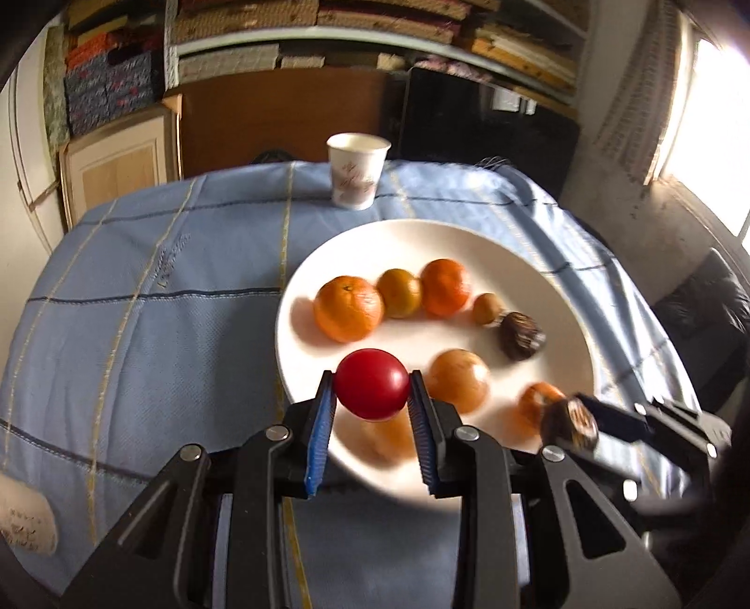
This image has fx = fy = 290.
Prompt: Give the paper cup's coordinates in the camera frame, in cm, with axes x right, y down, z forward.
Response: (-1.7, -17.2, 29.0)

